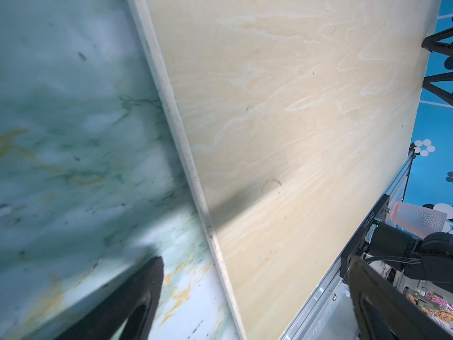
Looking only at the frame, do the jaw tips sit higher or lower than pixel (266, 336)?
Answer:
higher
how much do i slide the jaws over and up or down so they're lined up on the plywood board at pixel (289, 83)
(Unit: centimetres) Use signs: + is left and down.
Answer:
[-2.3, -7.5]
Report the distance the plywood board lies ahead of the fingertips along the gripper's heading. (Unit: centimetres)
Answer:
6.3
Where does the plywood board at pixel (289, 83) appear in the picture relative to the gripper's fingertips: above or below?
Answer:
above
